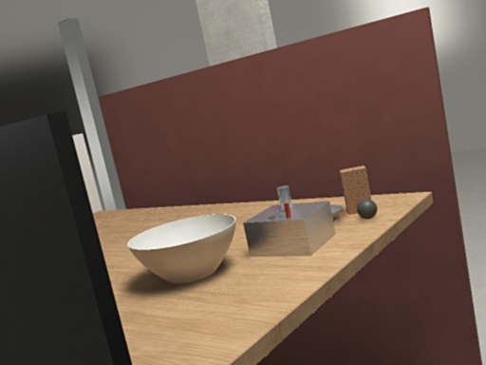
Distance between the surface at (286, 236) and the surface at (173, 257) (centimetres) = 21.6
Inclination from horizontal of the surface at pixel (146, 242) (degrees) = 66
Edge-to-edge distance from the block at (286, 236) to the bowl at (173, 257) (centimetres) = 1.8
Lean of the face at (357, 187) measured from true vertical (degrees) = 0
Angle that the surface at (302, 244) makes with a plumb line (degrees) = 0
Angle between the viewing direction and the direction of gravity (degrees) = 81
